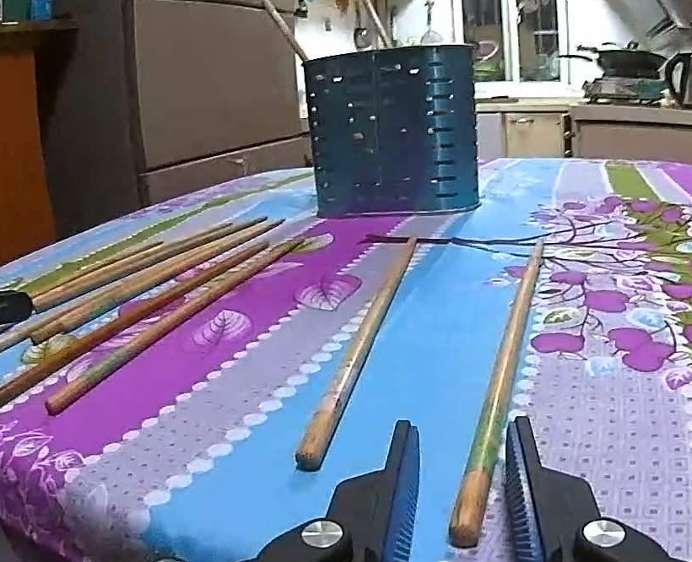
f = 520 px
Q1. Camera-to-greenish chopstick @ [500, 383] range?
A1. 15.4 centimeters

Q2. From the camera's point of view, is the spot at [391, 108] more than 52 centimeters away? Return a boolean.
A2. False

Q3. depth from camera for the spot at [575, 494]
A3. 8.6 centimeters

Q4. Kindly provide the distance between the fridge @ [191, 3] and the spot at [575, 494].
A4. 114.9 centimeters

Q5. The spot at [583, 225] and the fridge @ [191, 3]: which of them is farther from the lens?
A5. The fridge @ [191, 3]

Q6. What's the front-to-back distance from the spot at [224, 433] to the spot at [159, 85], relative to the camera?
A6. 78.3 centimeters

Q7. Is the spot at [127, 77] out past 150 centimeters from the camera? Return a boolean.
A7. False

